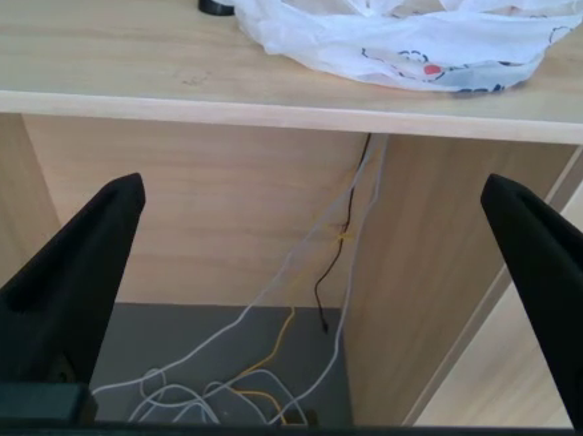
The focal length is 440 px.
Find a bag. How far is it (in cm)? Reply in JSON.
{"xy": [410, 23], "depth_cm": 34.3}
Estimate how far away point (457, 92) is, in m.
0.37
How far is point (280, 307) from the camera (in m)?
1.27
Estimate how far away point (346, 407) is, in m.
1.10
